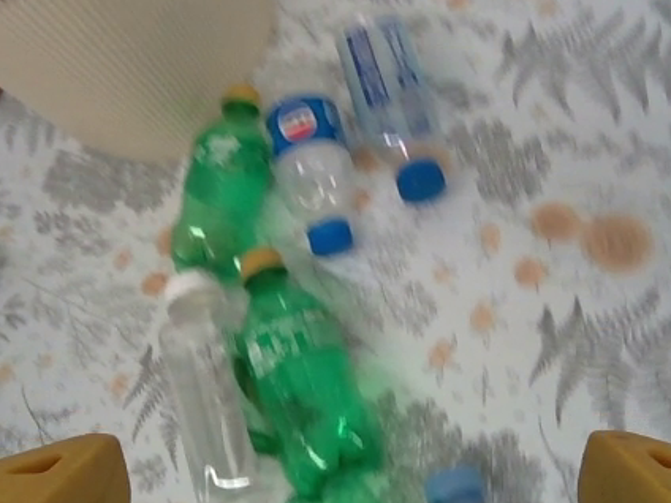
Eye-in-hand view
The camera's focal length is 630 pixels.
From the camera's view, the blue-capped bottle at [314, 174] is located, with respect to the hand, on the left.
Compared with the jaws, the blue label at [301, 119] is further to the left in the image.
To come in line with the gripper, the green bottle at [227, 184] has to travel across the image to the right.
